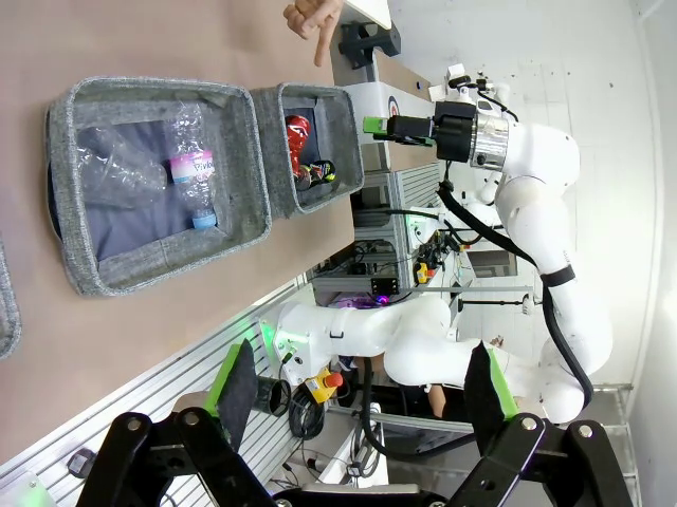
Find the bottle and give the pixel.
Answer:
(193, 175)

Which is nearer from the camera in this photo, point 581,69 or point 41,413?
point 41,413

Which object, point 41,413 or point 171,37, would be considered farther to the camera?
point 171,37

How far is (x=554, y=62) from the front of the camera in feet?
8.293

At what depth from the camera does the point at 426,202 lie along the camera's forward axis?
2272 mm

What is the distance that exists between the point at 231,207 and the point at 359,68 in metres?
3.156

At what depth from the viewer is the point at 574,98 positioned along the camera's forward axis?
8.363ft

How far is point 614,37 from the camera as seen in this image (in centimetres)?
220.1

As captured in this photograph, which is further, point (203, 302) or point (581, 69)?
point (581, 69)

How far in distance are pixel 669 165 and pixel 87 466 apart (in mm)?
3701

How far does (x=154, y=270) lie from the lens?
437 millimetres

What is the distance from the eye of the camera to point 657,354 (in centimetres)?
246.9

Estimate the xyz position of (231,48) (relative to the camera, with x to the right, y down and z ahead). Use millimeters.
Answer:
(-191, -364, 568)

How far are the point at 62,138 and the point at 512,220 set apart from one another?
0.565 meters

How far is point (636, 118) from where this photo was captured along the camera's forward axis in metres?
2.337

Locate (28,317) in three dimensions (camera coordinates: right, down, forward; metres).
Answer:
(-0.326, 0.059, 0.299)

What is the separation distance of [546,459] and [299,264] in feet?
2.298

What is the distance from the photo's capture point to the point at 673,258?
2282 mm

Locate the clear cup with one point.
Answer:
(113,160)
